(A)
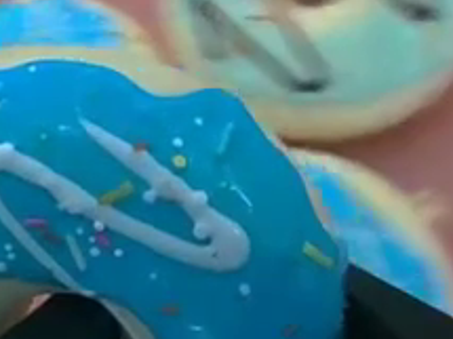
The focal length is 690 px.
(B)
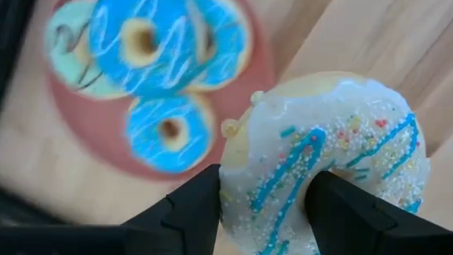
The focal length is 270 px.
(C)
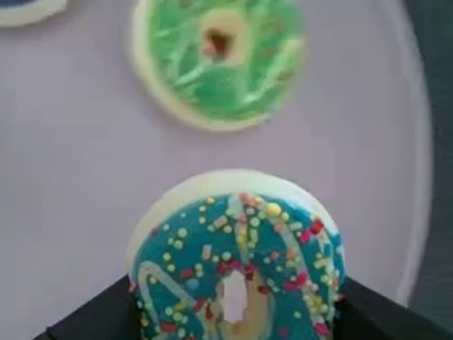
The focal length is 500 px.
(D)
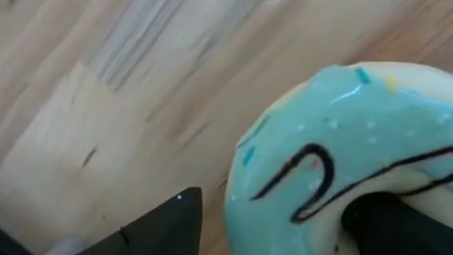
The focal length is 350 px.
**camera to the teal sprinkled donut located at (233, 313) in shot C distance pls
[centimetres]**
Approximately 9.0 cm.

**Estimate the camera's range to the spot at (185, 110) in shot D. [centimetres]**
Approximately 11.2 cm.

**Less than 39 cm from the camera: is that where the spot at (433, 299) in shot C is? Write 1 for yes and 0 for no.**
1

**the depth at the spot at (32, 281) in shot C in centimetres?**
Approximately 12.9 cm.

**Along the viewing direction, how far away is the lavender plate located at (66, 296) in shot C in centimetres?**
Approximately 13.3 cm.

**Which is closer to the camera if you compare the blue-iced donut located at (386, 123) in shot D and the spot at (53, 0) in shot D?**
The blue-iced donut located at (386, 123) in shot D.

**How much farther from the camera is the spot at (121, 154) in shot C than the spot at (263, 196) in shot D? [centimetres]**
5.2 cm.

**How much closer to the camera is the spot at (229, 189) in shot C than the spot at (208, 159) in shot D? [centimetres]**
2.7 cm.

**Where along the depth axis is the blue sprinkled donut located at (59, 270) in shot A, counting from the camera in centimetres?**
Approximately 8.0 cm.

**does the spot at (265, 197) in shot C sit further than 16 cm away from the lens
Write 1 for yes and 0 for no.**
0

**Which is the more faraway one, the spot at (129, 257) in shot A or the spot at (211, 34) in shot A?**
The spot at (211, 34) in shot A.

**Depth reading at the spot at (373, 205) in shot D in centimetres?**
Approximately 8.7 cm.

